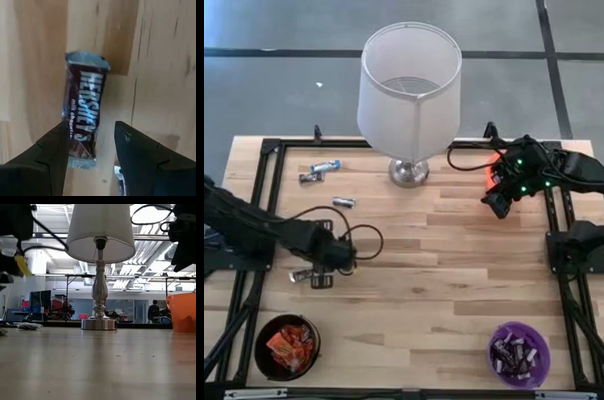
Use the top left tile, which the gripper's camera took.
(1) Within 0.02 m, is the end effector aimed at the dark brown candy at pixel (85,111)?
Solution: Yes.
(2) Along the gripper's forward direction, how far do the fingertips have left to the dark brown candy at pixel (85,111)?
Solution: Approx. 1.5 cm.
